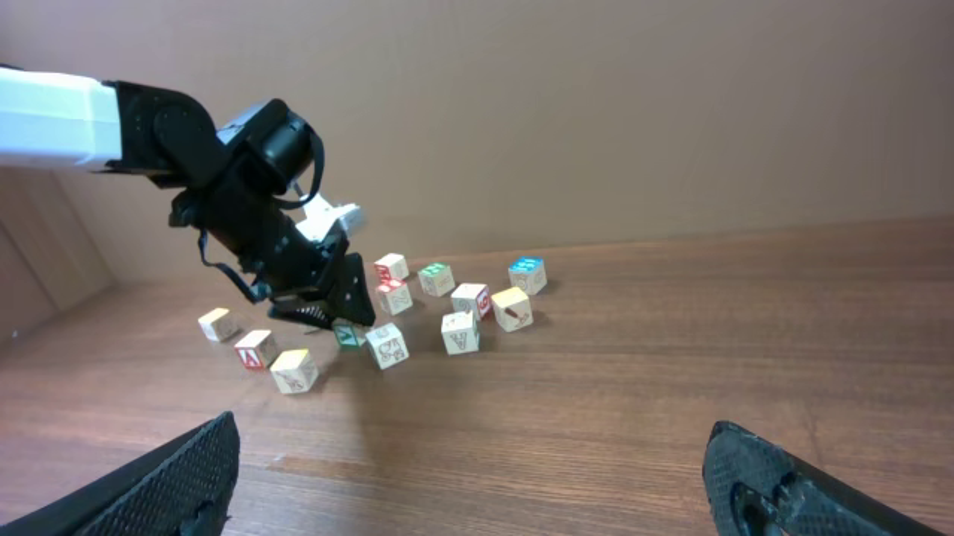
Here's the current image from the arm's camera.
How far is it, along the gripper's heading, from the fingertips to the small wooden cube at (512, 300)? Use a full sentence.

Projected onto the approach axis, the distance from the fingertips to the small wooden cube at (512, 300) comes to 343 millimeters.

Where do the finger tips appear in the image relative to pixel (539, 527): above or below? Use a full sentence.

In the image, the finger tips are above pixel (539, 527).

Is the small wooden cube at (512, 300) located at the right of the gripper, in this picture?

Yes

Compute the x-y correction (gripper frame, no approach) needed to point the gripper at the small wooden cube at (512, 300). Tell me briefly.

Shift 36 millimeters right and 154 millimeters down.

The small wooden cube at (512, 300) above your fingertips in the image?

Yes.

